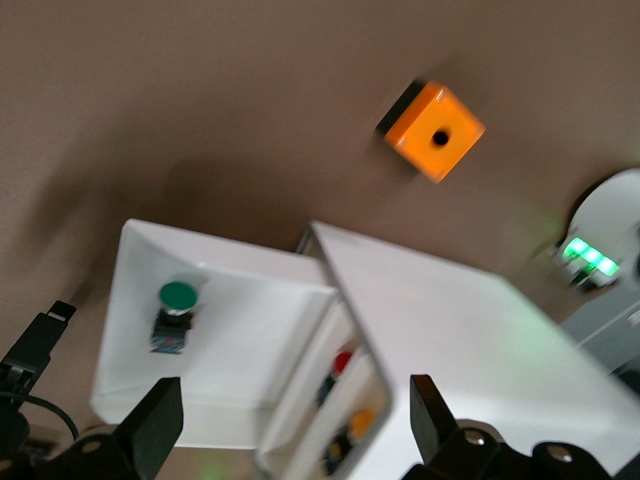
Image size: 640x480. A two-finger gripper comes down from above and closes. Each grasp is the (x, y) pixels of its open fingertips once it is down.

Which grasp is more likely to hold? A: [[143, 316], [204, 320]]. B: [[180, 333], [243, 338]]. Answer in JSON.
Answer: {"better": "A", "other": "finger_hits_object"}

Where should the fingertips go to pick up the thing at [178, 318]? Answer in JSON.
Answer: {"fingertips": [[144, 315], [203, 319]]}

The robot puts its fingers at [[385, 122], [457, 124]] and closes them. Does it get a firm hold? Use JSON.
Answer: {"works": false, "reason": "finger_hits_object"}

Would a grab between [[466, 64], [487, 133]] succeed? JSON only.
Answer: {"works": false, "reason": "slips"}

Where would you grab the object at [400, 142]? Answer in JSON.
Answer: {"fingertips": [[394, 154], [454, 96]]}

